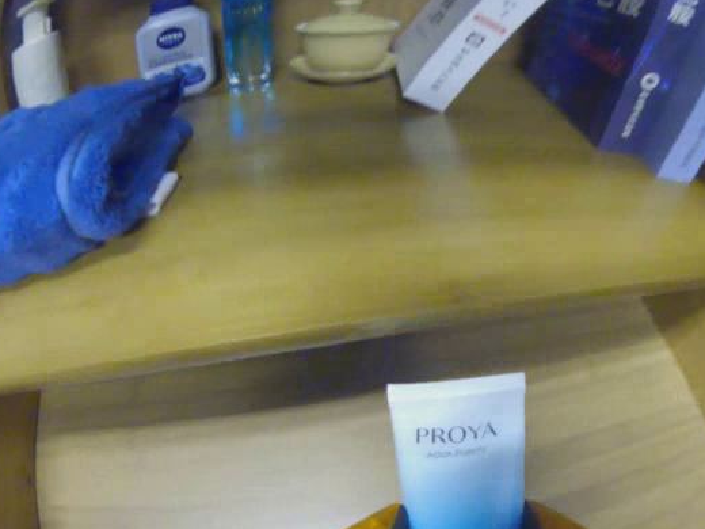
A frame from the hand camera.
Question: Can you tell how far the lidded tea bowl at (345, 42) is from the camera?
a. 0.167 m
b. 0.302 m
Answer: b

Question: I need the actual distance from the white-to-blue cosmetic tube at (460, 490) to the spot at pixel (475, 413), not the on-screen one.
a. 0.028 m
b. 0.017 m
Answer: a

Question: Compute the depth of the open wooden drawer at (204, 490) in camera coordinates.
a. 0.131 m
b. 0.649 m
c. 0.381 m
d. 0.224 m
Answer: d

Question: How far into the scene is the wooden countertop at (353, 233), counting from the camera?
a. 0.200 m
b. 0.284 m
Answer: a

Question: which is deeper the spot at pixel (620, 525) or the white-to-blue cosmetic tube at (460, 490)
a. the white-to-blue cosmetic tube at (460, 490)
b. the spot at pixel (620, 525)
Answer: b

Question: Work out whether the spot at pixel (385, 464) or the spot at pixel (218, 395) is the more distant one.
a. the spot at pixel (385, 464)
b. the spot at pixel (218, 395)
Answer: b

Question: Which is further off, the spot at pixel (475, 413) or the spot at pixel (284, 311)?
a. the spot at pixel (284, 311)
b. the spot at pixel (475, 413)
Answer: a

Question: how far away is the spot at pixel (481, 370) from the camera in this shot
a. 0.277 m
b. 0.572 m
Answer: a

